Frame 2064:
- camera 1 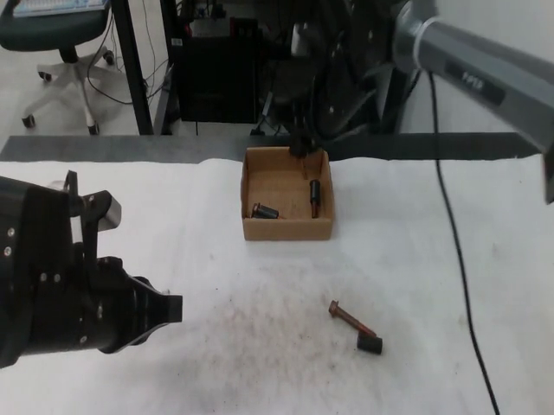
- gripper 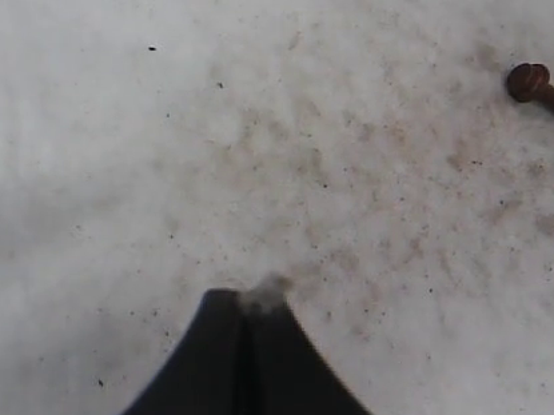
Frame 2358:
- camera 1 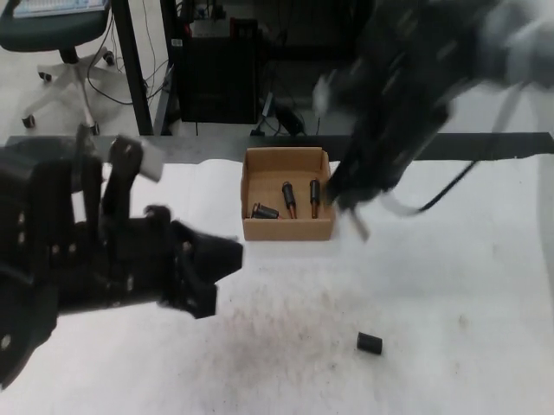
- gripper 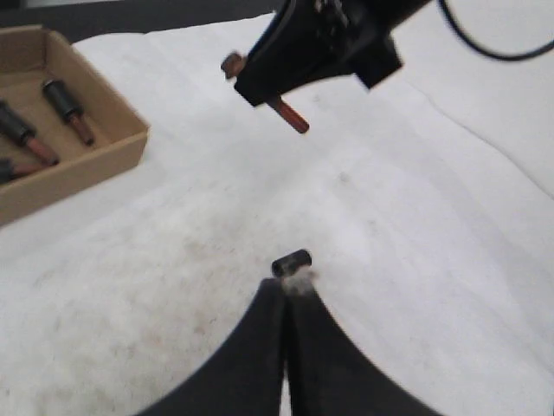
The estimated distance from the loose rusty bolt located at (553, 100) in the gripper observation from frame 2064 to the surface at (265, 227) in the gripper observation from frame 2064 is 6.7 inches.
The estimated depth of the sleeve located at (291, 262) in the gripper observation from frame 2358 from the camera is 14.4 inches.
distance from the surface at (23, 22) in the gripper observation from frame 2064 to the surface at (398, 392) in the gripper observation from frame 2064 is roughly 7.7 inches
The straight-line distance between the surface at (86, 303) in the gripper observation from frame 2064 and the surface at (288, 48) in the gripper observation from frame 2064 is 5.3 inches.
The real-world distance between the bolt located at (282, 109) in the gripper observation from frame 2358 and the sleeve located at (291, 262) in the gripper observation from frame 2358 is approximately 5.7 inches.
